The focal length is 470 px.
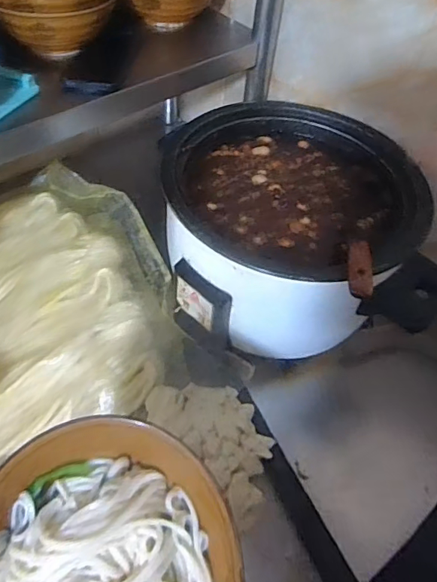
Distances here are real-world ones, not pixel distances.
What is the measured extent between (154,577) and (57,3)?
1.844 ft

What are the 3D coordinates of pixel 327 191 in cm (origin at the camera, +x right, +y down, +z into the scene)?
(14.2, -14.0, 62.2)

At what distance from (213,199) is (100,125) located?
40.8 centimetres

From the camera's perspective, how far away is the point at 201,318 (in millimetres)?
601

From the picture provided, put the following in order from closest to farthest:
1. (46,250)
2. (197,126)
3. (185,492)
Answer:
(185,492), (197,126), (46,250)

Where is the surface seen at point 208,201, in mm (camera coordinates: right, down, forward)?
(-14, -120, 588)

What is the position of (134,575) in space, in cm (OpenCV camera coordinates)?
(-5.8, 17.5, 35.9)

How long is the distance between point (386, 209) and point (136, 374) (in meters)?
0.38

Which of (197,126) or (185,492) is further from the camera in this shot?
(197,126)

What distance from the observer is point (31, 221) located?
0.75 m

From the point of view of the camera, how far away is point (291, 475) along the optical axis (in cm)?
62.1

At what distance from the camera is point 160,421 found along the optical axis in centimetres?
57.6

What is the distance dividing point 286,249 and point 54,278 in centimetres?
36.2

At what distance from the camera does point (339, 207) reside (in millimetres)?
608

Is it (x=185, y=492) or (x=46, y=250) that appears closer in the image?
(x=185, y=492)

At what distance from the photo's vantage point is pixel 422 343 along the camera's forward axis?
72.4 cm

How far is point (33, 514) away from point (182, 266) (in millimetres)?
289

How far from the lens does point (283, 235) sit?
573 mm

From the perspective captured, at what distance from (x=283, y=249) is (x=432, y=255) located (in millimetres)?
271

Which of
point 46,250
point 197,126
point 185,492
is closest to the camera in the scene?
point 185,492

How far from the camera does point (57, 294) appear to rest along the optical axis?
27.37 inches

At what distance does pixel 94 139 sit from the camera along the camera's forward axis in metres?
0.87
